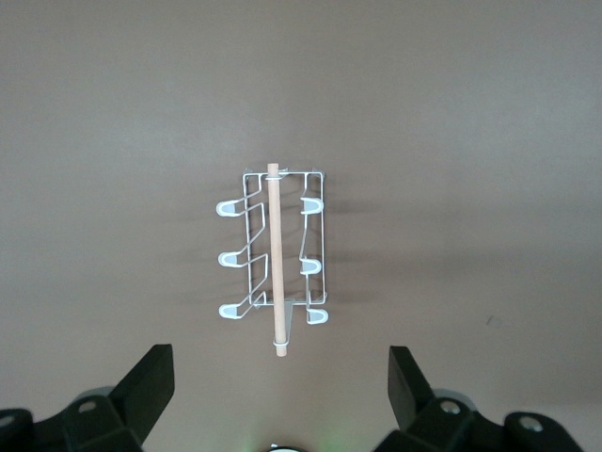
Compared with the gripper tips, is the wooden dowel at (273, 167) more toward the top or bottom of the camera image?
Top.
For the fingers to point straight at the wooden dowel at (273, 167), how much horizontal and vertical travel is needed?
Left 1.1 inches, up 4.5 inches.
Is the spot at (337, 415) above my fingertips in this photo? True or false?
False.
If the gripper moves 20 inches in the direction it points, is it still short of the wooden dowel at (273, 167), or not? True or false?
False.
